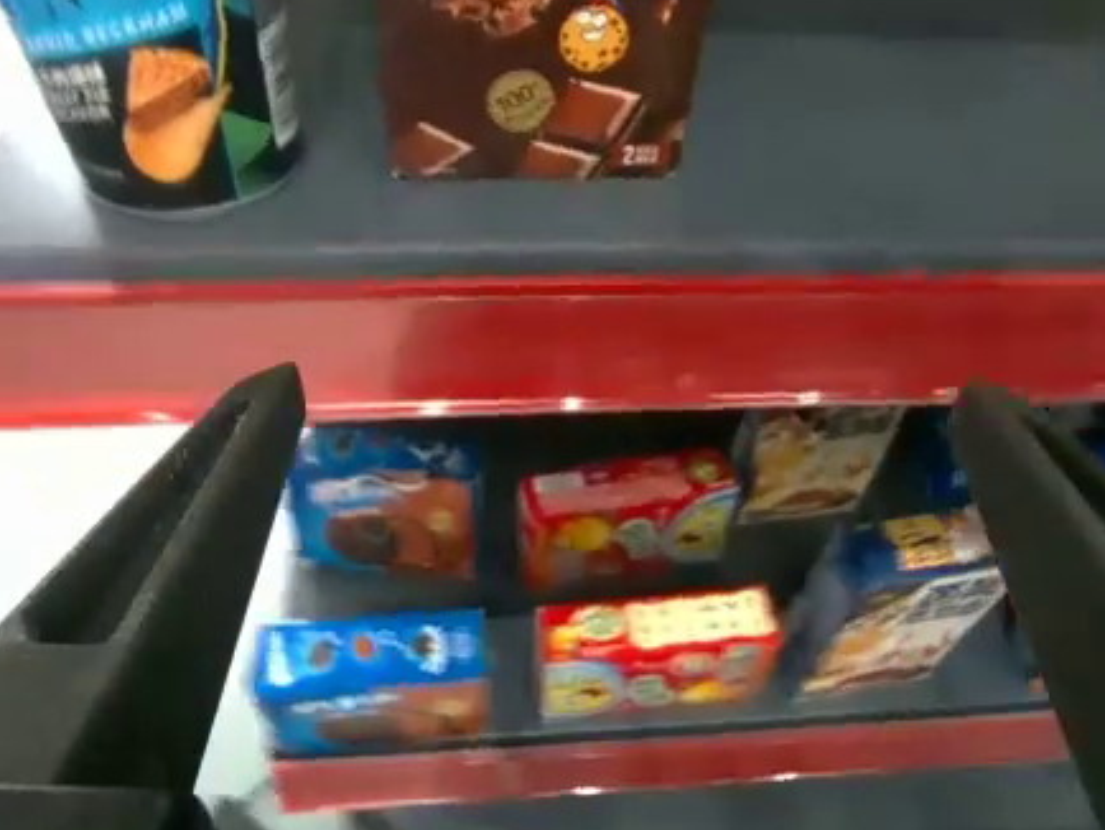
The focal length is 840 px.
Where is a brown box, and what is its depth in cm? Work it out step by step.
Location: (535, 67)
Edges: (383, 80), (693, 80)
Size in pixels = 693 - 383 = 310 px
True size ~ 8.6 cm
Depth = focal length * true size / size in pixels = 840 * 8.6 / 310 = 23.3 cm
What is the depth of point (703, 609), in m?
0.52
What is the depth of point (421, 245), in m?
0.23
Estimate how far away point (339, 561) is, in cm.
61.1
